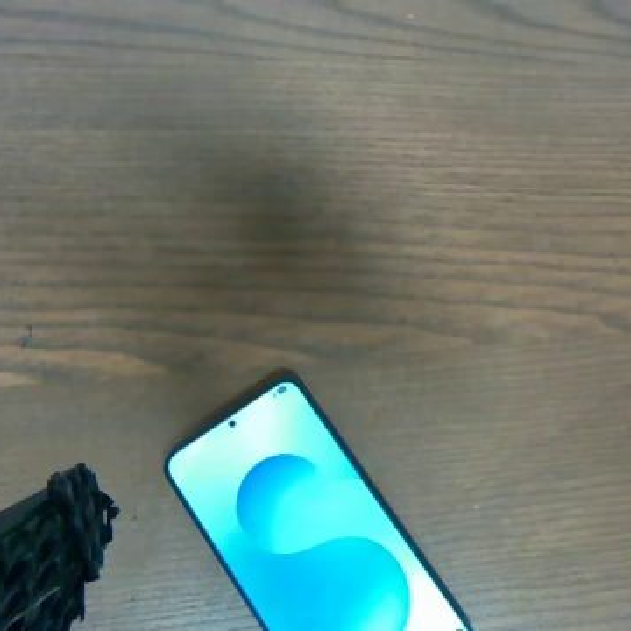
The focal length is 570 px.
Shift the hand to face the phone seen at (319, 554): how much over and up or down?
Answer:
Left by 0.02 metres, down by 0.14 metres.
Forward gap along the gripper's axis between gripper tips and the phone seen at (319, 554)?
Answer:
0.11 metres.
